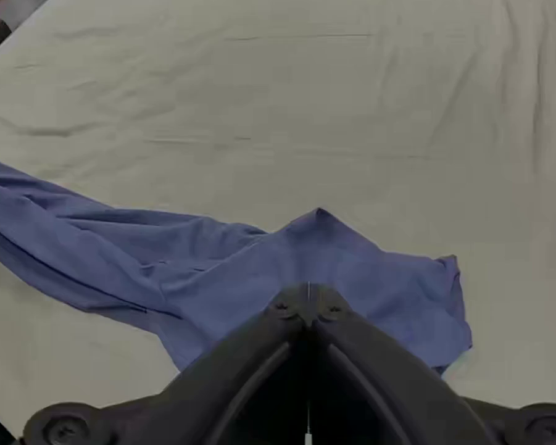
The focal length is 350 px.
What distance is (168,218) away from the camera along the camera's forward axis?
36.4 cm

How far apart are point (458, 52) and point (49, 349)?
2.052ft

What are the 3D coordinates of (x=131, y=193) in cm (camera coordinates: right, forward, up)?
(-17.8, 40.7, 2.9)

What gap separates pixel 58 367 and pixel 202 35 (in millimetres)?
546

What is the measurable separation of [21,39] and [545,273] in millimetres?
1394

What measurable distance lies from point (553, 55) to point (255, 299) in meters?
0.493

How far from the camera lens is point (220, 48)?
0.514 m

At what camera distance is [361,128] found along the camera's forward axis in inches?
14.72

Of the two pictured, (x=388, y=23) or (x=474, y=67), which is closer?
(x=474, y=67)

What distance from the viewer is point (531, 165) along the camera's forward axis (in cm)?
29.8

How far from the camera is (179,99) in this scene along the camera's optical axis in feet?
1.553

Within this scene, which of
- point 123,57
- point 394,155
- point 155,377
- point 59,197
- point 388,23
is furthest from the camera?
point 123,57

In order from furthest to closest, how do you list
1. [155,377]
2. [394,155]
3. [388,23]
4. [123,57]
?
[123,57], [388,23], [394,155], [155,377]

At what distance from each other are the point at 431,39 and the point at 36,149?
658 mm

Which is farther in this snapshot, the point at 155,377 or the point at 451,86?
the point at 451,86

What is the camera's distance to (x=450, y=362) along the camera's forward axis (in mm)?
237

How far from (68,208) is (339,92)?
1.190 ft

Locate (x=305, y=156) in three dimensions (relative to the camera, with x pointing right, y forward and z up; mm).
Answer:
(30, 374, 71)

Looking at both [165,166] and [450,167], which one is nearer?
[450,167]

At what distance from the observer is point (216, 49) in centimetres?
51.6

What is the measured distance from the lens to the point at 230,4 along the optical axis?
0.586 m

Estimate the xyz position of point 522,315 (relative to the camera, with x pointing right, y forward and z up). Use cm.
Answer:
(19.9, 24.4, -8.8)

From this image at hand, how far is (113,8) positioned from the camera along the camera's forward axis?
0.736m
